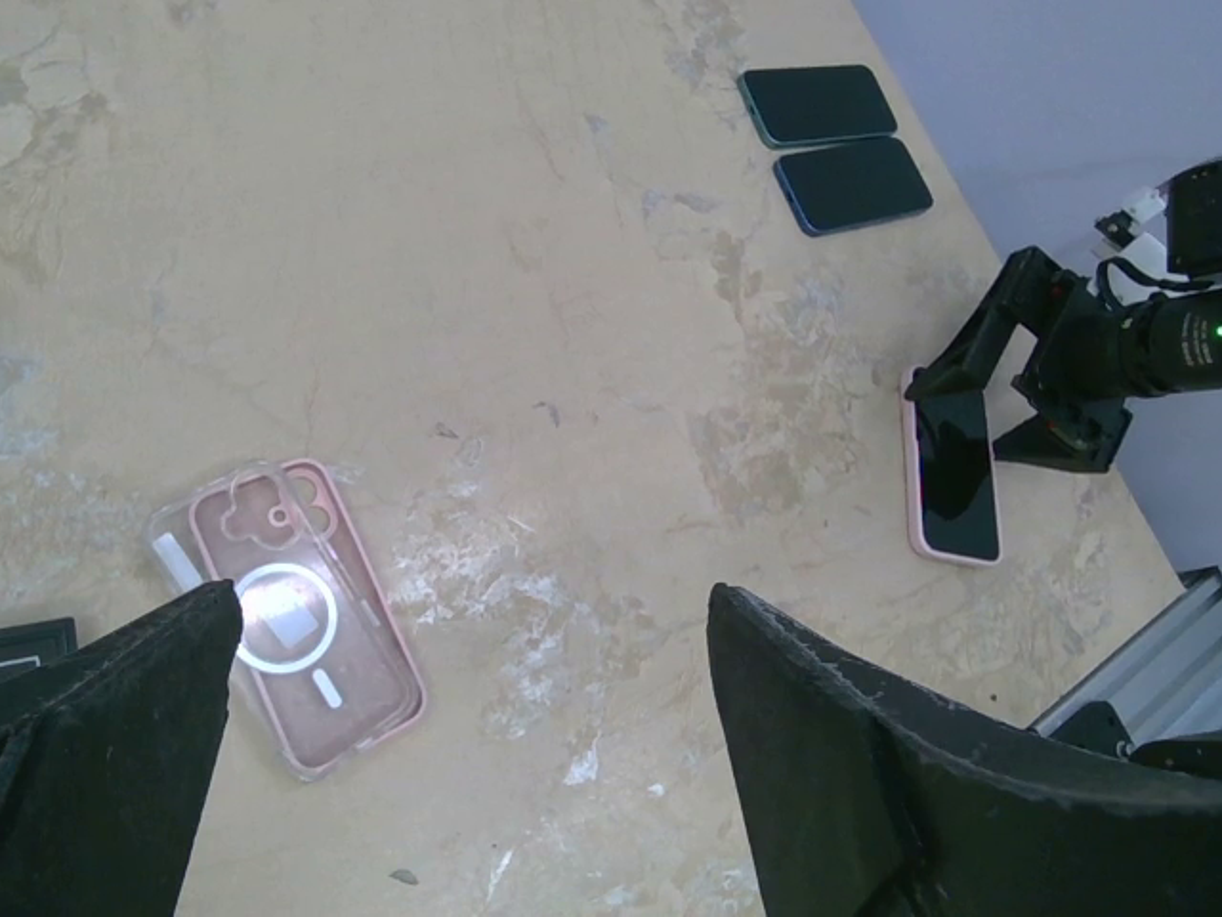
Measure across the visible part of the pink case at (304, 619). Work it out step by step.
Actual span ≈ 15.6 cm
Edges: (223, 478), (375, 743)
Apparent span = √((375 - 223)² + (743 - 478)²) = 305 px
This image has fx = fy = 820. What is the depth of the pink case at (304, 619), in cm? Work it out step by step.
Distance from the camera = focal length · actual span / apparent span = 820 · 15.6 / 305 = 41.9 cm
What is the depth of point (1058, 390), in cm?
51.9
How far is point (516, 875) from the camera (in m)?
0.426
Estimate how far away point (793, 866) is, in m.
0.104
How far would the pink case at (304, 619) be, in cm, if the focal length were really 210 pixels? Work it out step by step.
Distance from the camera = focal length · actual span / apparent span = 210 · 15.6 / 305 = 10.7 cm
